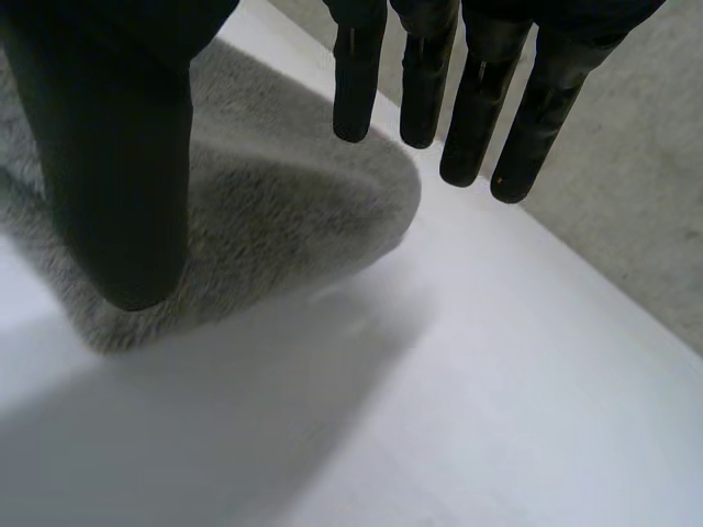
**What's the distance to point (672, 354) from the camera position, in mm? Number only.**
503

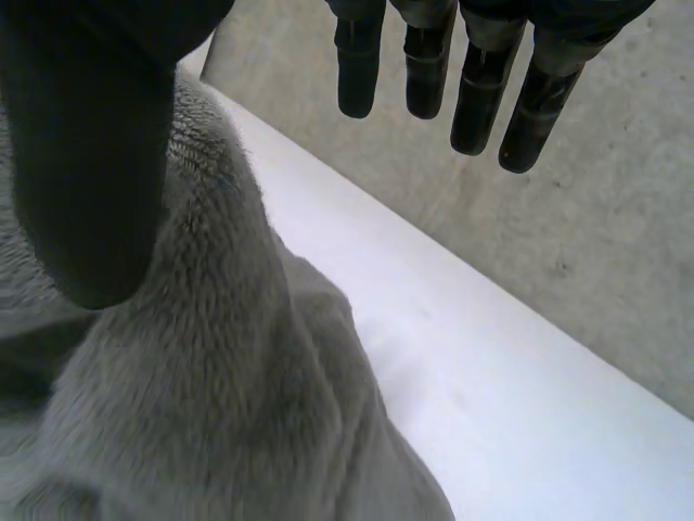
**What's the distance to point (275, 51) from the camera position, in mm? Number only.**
801

